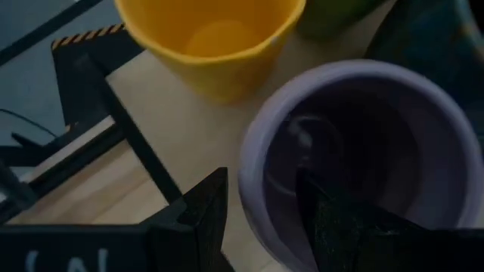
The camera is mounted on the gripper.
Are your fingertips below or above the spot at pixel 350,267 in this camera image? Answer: Above.
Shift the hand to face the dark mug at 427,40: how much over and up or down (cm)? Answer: 6.9 cm right, 5.9 cm up.
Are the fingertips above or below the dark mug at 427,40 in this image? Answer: Below.
